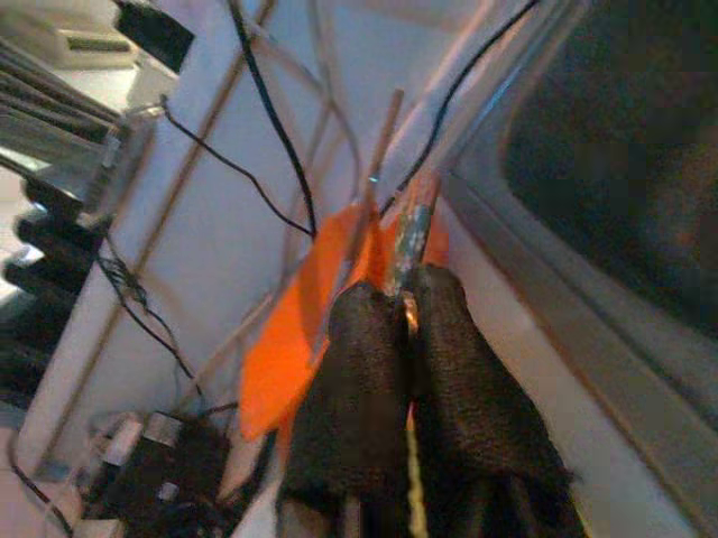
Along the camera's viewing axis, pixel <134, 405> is 0.574 meters out.
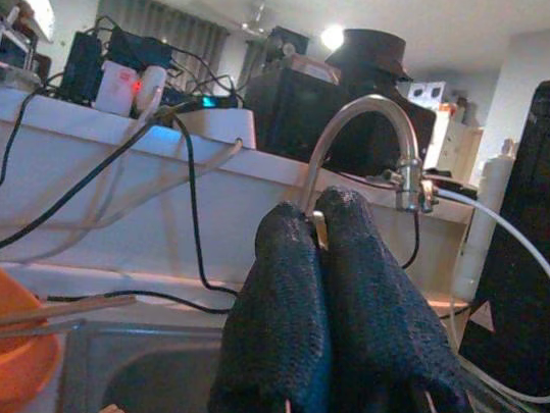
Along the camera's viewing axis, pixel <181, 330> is 0.500 meters out.
